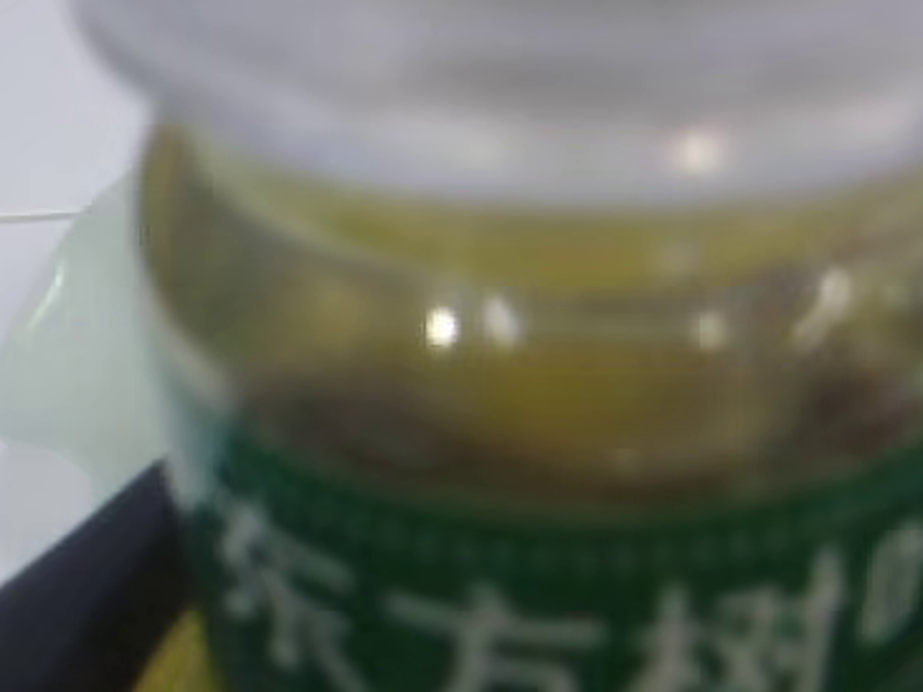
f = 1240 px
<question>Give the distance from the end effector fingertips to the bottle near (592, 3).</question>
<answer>12.9 in.</answer>
